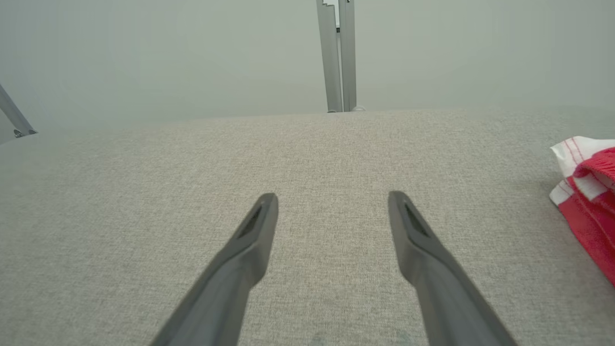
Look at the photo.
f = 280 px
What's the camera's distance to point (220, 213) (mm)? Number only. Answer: 245
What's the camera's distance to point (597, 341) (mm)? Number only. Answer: 134
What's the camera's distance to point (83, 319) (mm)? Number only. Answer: 186
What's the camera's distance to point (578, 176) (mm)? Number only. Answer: 174
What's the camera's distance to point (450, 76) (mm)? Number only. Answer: 618
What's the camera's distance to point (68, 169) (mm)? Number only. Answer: 356
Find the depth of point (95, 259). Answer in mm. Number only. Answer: 225
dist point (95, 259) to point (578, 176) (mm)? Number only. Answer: 361
